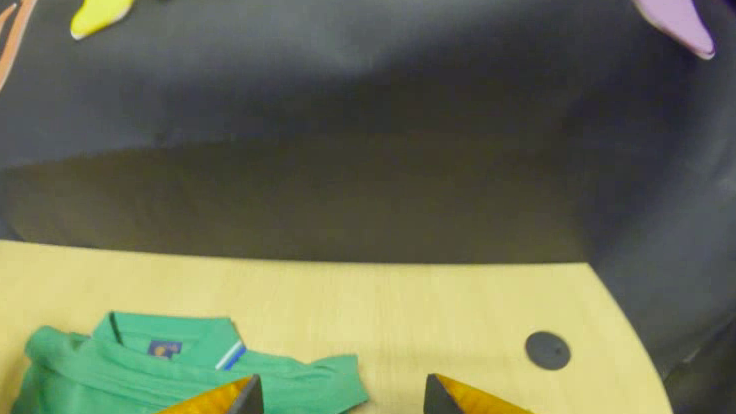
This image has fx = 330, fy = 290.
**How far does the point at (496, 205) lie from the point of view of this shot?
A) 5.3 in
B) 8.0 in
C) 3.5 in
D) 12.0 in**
D) 12.0 in

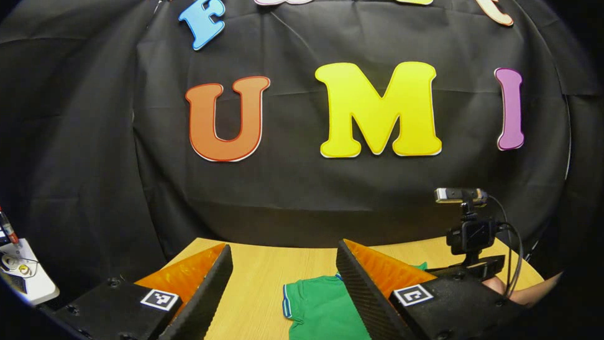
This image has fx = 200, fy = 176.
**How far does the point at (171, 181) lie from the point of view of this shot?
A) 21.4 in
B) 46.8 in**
A) 21.4 in

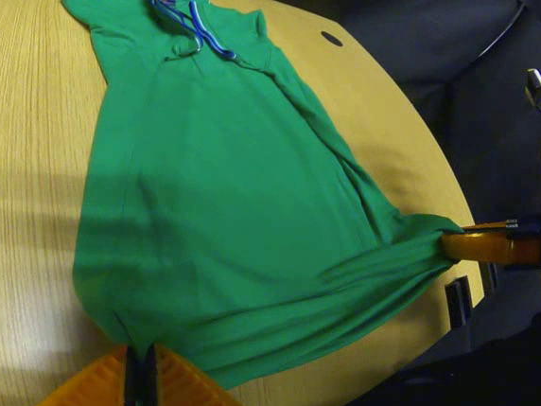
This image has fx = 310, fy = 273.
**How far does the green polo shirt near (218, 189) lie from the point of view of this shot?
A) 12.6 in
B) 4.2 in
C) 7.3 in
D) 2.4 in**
C) 7.3 in

